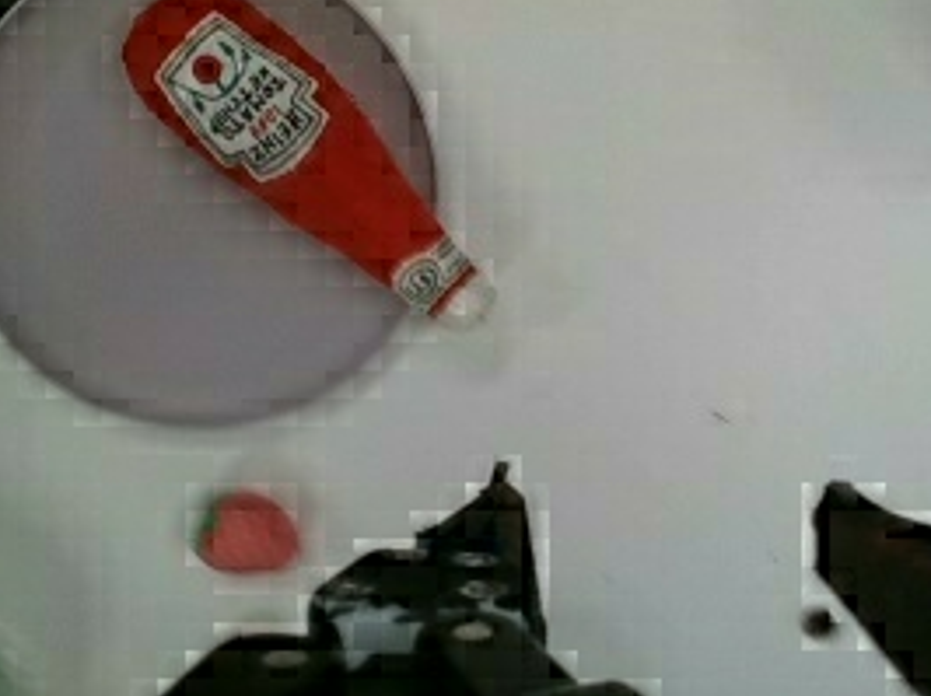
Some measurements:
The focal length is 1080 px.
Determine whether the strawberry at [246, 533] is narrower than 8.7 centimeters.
yes
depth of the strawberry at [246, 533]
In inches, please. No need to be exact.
21 inches
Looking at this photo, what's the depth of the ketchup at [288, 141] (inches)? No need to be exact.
20 inches
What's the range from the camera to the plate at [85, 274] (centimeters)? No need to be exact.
54 centimeters
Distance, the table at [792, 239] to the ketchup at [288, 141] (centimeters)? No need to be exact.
26 centimeters
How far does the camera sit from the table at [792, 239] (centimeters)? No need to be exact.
57 centimeters
